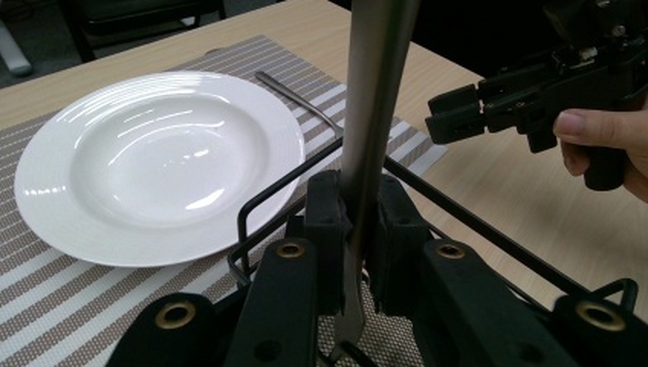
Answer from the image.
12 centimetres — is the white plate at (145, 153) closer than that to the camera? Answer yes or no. no
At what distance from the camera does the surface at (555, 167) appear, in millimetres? I'd estimate 352 millimetres.
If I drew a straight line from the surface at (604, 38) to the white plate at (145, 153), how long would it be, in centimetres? Close to 34.9 centimetres.
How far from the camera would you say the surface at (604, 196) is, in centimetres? 33.2 centimetres from the camera.
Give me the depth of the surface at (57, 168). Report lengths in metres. Estimated at 0.245 metres.
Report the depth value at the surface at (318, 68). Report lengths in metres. Around 0.426 metres.
